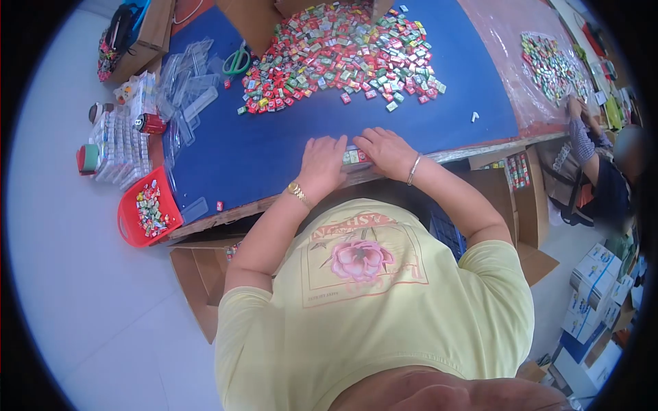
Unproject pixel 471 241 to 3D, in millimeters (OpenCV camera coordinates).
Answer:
(271, 63, 339)

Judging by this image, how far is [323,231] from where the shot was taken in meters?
0.357

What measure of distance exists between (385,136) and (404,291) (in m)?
0.285

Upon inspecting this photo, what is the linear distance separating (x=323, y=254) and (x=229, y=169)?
399mm

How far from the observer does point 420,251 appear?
0.802 feet

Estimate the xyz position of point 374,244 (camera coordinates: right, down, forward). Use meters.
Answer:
(0.055, 0.045, 0.259)

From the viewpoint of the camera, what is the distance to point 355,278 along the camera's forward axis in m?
0.231

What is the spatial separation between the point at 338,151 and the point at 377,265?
0.770 feet

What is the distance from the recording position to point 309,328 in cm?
18.5

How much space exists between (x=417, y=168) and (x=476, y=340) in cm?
27.7

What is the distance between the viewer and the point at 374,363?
14.1 cm

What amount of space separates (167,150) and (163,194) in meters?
0.150

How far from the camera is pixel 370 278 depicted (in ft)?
0.736

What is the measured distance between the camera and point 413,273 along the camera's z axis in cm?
21.9

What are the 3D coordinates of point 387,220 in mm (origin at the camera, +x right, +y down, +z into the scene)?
(94, 20, 344)

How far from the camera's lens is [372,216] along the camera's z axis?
0.350m

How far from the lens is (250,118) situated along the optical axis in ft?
1.610
